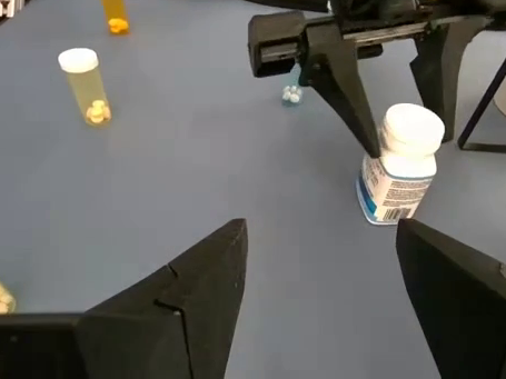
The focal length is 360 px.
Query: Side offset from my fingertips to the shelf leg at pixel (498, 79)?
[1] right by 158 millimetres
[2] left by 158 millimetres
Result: 1
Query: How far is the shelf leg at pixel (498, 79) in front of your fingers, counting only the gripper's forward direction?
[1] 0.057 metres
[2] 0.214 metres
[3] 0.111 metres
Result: 2
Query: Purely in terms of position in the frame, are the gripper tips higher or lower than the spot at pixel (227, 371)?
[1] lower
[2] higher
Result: 2
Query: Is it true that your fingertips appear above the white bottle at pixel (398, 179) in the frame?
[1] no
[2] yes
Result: 1
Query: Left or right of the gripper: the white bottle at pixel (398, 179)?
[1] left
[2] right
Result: 2
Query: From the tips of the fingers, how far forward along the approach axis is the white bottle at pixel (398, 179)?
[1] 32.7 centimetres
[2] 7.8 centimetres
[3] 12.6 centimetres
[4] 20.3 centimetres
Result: 3
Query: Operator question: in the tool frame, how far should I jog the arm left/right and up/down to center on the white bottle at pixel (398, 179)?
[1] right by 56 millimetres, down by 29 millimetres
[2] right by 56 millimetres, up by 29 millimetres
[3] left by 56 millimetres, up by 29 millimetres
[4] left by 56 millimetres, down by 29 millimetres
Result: 1
